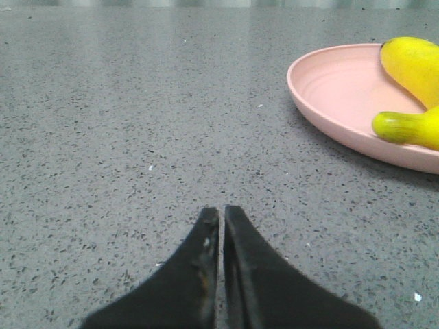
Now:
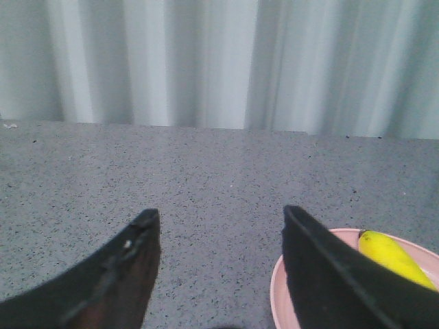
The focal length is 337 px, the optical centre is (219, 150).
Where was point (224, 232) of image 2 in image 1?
[234, 67]
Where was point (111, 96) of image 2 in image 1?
out of view
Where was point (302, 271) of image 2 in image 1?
on the gripper
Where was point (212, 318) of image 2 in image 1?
[224, 114]
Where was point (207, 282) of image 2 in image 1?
[217, 94]
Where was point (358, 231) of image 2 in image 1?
[381, 47]
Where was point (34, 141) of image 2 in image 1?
[28, 17]
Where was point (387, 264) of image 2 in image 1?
[416, 55]
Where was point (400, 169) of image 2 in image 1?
[423, 28]
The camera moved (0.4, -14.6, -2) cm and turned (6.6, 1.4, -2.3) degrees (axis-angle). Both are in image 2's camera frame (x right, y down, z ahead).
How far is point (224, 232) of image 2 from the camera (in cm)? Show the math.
In image 1: (234, 67)
Lens distortion: small
Corrected for the turn = (234, 67) rotated by (-6.6, -1.4, 2.3) degrees = (228, 108)
Disparity in y = 108 - 232 = -124 px
Pixels from centre = 108 - 150 = -42 px
Depth = (focal length * move down - pixels from centre * move ahead) / disparity = (337 * (-14.6) - (-42) * (-2)) / (-124) = (-4920.2 - 84) / (-124) = -5004.2 / (-124) = 40.4 cm
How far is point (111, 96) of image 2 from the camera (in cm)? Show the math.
In image 1: out of view, so can't triangulate
Depth by eye ≈ 65.9 cm
